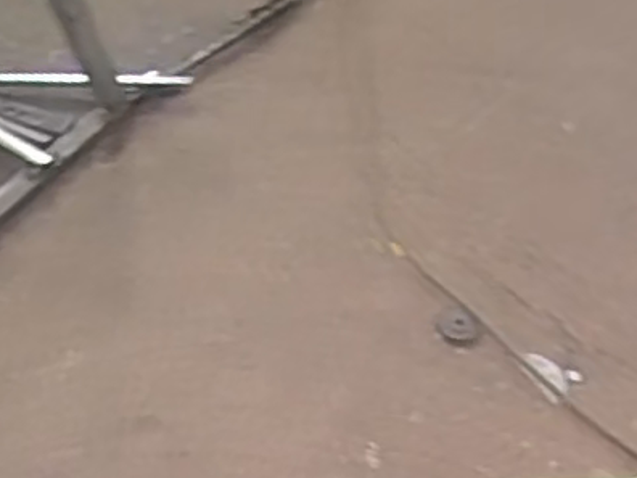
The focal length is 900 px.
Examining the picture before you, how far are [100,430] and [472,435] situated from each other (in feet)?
2.359

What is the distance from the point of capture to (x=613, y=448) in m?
1.774

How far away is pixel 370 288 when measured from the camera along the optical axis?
1939 millimetres

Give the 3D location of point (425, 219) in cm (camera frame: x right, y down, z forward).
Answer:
(23.7, -3.9, 210.3)

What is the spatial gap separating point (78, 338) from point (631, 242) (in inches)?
50.34

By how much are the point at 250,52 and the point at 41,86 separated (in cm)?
54.0

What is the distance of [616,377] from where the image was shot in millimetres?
1918

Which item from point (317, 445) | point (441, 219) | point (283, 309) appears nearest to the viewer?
point (317, 445)

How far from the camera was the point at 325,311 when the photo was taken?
1888 mm

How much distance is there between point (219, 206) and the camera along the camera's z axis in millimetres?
2039

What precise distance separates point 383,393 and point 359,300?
0.721 ft

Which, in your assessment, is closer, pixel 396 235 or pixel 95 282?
pixel 95 282

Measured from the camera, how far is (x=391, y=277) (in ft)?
6.413

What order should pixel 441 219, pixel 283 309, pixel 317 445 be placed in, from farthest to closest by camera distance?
pixel 441 219
pixel 283 309
pixel 317 445

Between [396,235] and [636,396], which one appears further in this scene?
[396,235]

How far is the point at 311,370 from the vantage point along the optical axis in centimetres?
180.1

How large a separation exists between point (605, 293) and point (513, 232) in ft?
0.778

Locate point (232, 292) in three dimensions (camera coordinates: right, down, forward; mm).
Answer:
(-180, 111, 1880)

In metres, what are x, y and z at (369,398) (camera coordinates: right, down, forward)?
(0.100, 0.315, 1.786)

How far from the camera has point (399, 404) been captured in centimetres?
178.7

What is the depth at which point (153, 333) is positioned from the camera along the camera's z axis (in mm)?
1791

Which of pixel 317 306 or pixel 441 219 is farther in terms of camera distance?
pixel 441 219

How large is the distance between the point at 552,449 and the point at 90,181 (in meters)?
1.115
